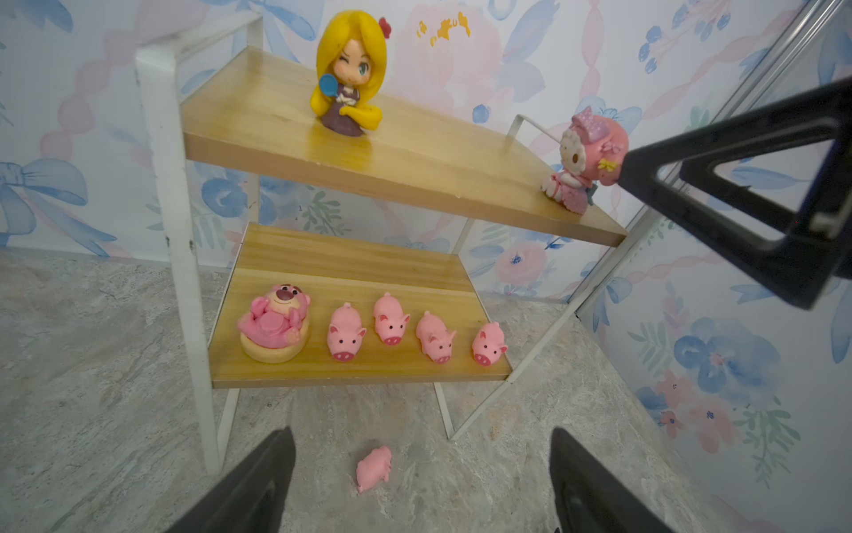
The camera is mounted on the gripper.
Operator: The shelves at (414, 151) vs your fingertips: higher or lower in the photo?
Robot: Higher
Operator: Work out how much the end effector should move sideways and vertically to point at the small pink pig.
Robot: Left by 5.0cm; down by 25.2cm
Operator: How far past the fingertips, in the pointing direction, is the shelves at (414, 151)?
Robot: Approx. 15.2cm
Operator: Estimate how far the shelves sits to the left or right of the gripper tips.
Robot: Left by 0.4cm
